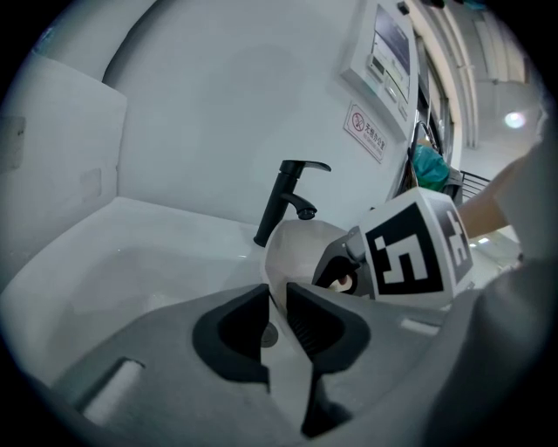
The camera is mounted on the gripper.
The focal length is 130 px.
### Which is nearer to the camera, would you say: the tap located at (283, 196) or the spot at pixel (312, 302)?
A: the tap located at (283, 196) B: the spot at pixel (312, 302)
B

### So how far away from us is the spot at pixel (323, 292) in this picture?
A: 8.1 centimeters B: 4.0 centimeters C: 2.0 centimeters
A

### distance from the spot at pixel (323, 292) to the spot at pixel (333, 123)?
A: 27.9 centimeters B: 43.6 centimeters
B

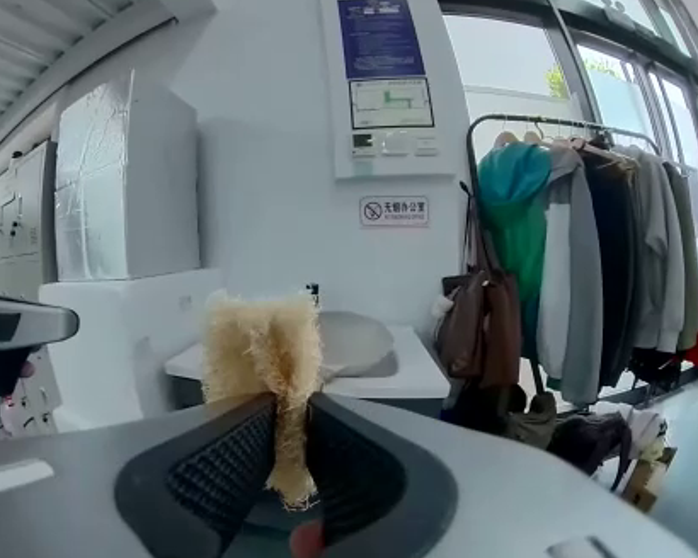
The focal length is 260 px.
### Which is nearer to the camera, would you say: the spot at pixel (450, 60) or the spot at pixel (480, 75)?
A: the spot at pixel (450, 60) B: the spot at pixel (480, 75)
A

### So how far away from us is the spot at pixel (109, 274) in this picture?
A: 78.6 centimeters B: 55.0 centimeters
B

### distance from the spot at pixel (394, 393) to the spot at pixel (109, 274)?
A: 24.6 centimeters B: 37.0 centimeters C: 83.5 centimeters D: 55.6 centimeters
C

